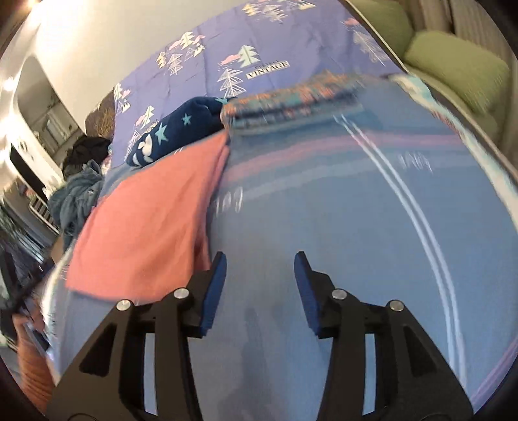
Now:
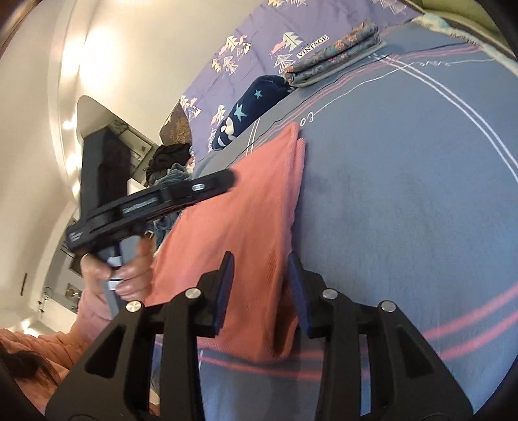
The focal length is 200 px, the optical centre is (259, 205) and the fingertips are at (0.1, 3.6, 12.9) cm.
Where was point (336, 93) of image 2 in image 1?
[282, 171]
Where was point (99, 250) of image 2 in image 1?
out of view
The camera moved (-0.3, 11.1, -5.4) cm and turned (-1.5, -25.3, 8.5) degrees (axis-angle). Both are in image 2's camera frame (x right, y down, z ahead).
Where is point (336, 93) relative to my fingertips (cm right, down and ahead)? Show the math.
Match in image 1: (282, 171)
Lens distortion: too large to triangulate
Depth ≈ 24.5 cm
Right of the camera ≈ 11.4 cm
Down from the camera ≈ -16.4 cm
From the fingertips = (right, down, depth) - fingertips = (11.4, -16.4, 24.5) - (0.1, 3.6, 12.9) = (11.3, -20.0, 11.6) cm
Between the fingers? no
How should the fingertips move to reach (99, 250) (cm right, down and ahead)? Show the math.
Match in image 1: out of view, so can't triangulate
Depth ≈ 14.7 cm
Right of the camera ≈ -15.9 cm
Down from the camera ≈ 4.6 cm
From the fingertips = (right, down, depth) - fingertips = (-15.9, 4.6, 14.7) - (0.1, 3.6, 12.9) = (-16.0, 1.0, 1.8) cm
Between the fingers? no
